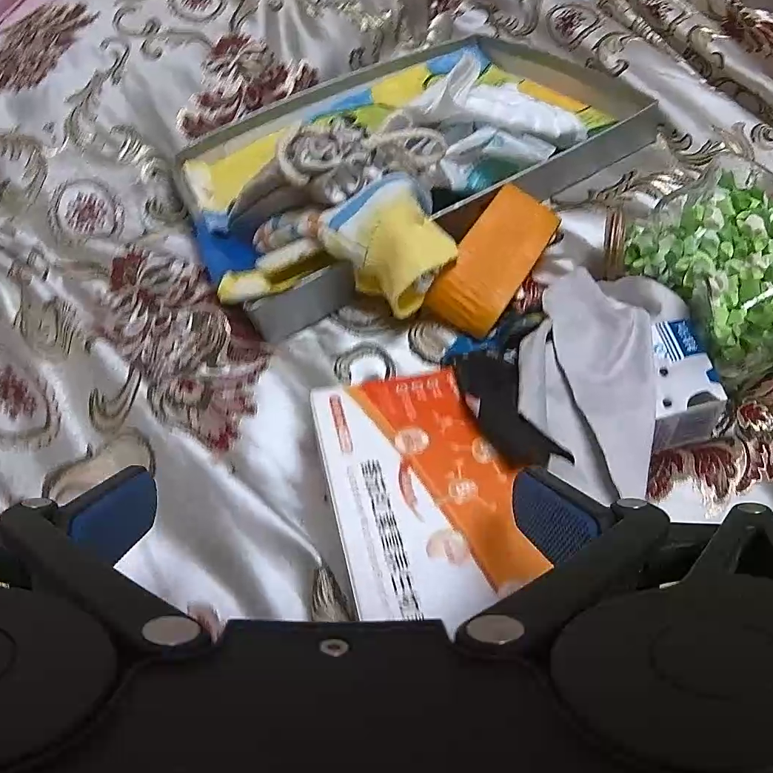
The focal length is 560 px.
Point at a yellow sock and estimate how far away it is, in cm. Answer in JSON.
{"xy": [393, 255], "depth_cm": 27.2}
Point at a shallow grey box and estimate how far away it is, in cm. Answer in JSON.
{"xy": [573, 169], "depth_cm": 34.5}
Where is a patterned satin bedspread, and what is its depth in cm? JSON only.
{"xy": [48, 241], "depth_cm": 41.4}
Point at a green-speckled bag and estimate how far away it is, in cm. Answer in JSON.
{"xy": [749, 263], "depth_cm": 22.5}
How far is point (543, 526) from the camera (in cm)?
11.7
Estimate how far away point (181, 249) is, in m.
0.39
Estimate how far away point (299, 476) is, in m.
0.25
